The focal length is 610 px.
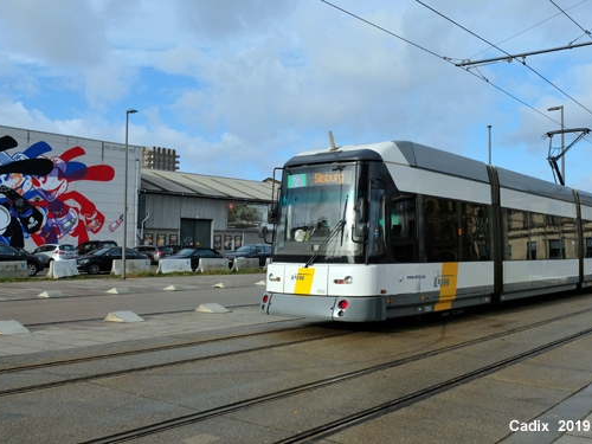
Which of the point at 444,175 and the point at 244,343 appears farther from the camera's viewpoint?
the point at 444,175

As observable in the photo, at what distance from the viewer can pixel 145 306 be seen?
54.2 feet

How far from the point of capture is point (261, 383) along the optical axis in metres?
6.95

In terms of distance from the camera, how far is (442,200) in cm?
1185

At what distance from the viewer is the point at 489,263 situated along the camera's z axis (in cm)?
1327

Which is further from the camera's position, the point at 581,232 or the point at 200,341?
the point at 581,232

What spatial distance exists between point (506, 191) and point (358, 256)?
636cm

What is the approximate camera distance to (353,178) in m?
10.1

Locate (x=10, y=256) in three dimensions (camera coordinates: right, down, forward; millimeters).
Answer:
(-12456, 1497, 26758)

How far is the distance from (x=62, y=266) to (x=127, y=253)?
5.33 metres

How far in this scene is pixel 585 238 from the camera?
19.3 meters

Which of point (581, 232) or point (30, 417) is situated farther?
point (581, 232)

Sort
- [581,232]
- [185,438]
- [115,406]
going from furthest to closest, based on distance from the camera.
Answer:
[581,232]
[115,406]
[185,438]

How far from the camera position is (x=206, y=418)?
5510mm

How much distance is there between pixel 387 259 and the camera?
10.1 meters

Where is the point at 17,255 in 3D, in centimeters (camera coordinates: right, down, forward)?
(-1236, 147, 2723)

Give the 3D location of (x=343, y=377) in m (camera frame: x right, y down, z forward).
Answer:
(0.57, 1.85, 7.27)

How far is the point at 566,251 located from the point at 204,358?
13024 mm

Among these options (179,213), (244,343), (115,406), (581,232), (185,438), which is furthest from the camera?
(179,213)

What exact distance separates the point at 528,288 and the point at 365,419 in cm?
1090

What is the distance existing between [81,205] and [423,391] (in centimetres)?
4071

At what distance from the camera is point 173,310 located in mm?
15162

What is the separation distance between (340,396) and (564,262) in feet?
43.2
